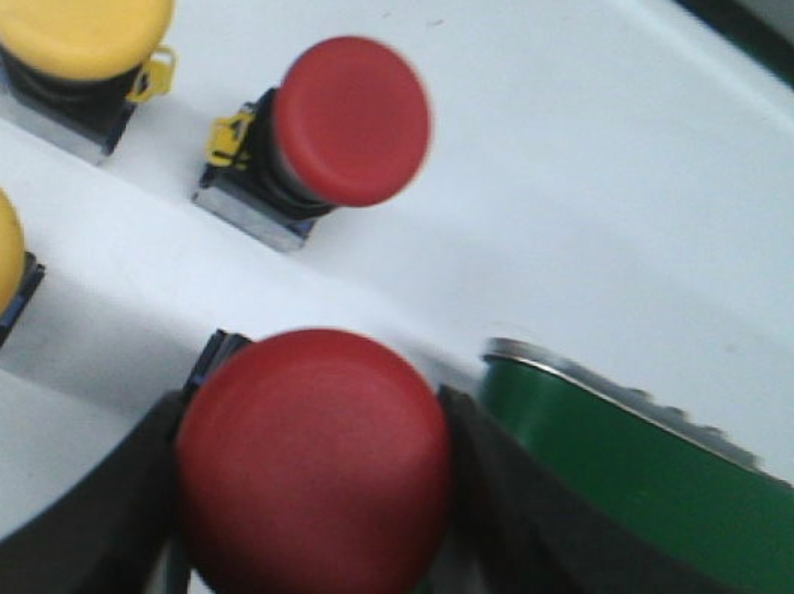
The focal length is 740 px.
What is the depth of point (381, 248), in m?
0.252
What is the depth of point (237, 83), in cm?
24.0
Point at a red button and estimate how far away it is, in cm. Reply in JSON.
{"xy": [315, 441], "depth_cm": 9.7}
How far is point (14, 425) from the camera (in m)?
0.207
